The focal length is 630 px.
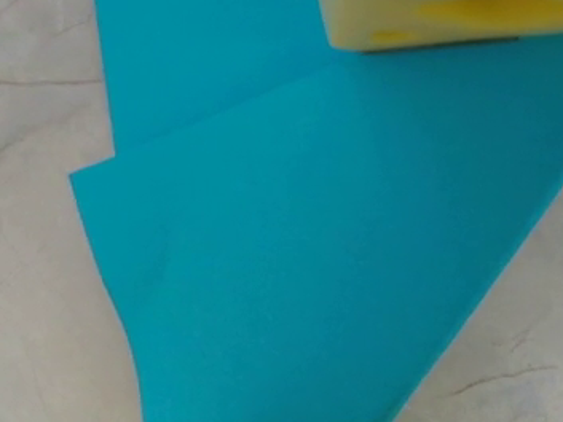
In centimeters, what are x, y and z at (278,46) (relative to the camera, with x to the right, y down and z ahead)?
(-0.1, -2.9, 11.3)

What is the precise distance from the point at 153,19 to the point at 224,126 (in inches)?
0.99

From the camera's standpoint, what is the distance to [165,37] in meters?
0.118

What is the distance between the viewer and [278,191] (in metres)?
0.108

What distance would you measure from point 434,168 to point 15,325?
81 mm

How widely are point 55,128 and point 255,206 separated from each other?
42mm

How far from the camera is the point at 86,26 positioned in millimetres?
120

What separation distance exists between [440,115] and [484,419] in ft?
0.176

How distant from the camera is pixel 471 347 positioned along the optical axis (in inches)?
4.31

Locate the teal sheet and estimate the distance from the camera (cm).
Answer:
[361, 269], 10.1 cm

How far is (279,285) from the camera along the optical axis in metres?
0.106

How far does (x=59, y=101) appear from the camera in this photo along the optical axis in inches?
4.69

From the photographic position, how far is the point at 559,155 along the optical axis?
0.299 feet

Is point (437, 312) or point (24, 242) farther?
point (24, 242)

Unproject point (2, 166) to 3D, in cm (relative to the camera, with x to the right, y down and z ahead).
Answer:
(-5.3, -0.8, 11.9)

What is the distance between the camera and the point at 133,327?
0.114 metres
